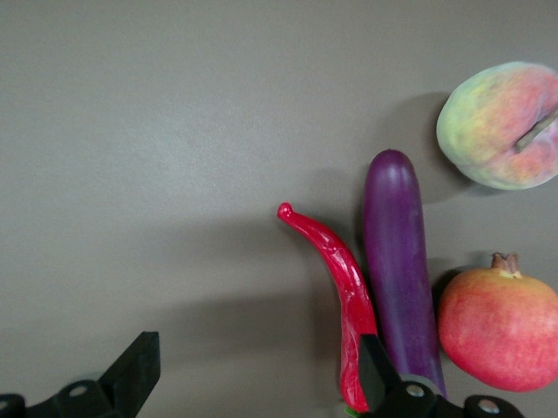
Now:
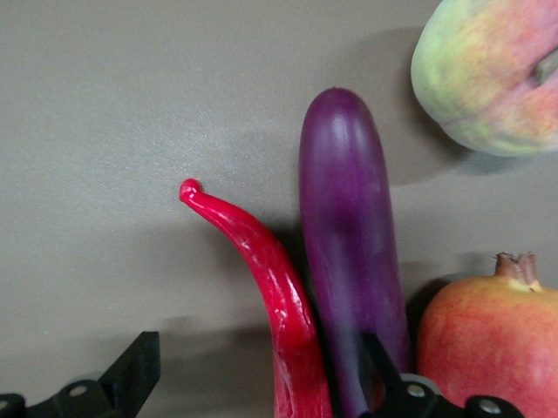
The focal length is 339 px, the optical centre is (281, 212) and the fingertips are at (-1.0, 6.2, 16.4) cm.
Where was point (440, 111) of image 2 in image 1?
[456, 159]
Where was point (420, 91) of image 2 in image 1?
[443, 145]
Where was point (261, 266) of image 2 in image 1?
[336, 262]
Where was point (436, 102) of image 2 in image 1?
[454, 154]
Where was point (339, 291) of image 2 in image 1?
[389, 277]
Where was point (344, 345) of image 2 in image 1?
[392, 312]
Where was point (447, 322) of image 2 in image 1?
[459, 298]
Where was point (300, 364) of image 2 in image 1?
[362, 325]
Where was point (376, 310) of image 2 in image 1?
[413, 290]
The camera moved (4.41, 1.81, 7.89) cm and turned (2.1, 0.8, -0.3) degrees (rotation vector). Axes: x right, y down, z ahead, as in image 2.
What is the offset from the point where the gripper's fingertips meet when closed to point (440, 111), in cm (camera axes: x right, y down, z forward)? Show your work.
Same point in image 1: (456, 159)
Lens distortion: small
With the camera's turn undone = (456, 159) rotated by (-2.1, -0.8, 0.3) degrees = (449, 173)
Disparity in y = 173 - 111 = 62 px
Pixels from centre = 173 - 212 = -39 px
Depth = (focal length · move down - pixels from centre · move ahead) / disparity = (339 · 1.81 - (-39) · 7.89) / 62 = (613.59 - (-307.71)) / 62 = 921.3 / 62 = 14.9 cm
Right of the camera = (x - centre x) · depth / focal length = (440 - 281) · 14.9 / 339 = 7.0 cm
Down from the camera = (y - centre y) · depth / focal length = (111 - 212) · 14.9 / 339 = -4.4 cm
From the fingertips = (right, down, depth) - fingertips = (7.0, -4.4, 14.9) - (-1.0, 6.2, 16.4) = (8.0, -10.6, -1.5) cm
If I closed now, would that point be between the fingertips? no
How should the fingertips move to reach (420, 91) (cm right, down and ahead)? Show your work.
Same point in image 1: (443, 145)
Lens distortion: small
With the camera's turn undone = (443, 145) rotated by (-2.1, -0.8, 0.3) degrees = (437, 159)
Disparity in y = 159 - 91 = 68 px
Pixels from centre = 159 - 212 = -53 px
Depth = (focal length · move down - pixels from centre · move ahead) / disparity = (339 · 1.81 - (-53) · 7.89) / 68 = (613.59 - (-418.17)) / 68 = 1031.76 / 68 = 15.2 cm
Right of the camera = (x - centre x) · depth / focal length = (420 - 281) · 15.2 / 339 = 6.2 cm
Down from the camera = (y - centre y) · depth / focal length = (91 - 212) · 15.2 / 339 = -5.4 cm
From the fingertips = (right, down, depth) - fingertips = (6.2, -5.4, 15.2) - (-1.0, 6.2, 16.4) = (7.2, -11.6, -1.2) cm
If I closed now, would that point be between the fingertips? no
